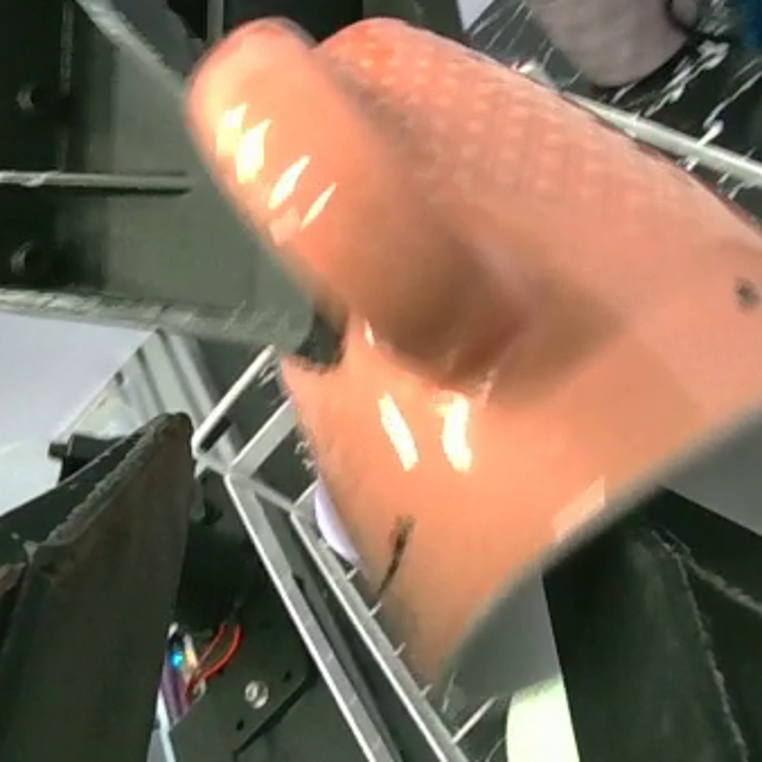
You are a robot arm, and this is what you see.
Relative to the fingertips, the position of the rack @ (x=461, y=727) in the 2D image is lower.
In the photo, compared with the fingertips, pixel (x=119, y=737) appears lower.
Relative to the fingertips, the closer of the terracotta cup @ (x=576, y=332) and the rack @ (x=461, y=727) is the terracotta cup.
